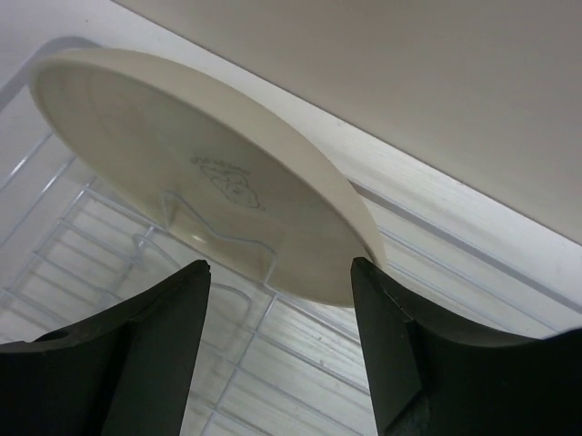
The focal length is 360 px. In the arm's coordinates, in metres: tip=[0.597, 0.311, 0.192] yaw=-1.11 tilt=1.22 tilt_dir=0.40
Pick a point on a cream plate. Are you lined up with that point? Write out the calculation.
Cream plate: pixel (261, 229)
Spot straight below the gripper: (259, 306)
Gap right in the image ≈ -0.004 m
Gap up in the image ≈ 0.037 m
Image right, in the arm's axes = (cos(yaw), sin(yaw)) = (cos(-1.11), sin(-1.11)) = (0.445, -0.896)
Image up, in the arm's axes = (-sin(yaw), cos(yaw)) = (0.896, 0.445)
Move = gap right * image right + gap up * image up = -0.004 * (0.445, -0.896) + 0.037 * (0.896, 0.445) = (0.031, 0.020) m
New position = tip + move = (0.597, 0.311) + (0.031, 0.020) = (0.628, 0.331) m
Length of the move = sqrt(0.031^2 + 0.020^2) = 0.037 m
Lined up (within 0.02 m)? 0.037 >= 0.02, so no
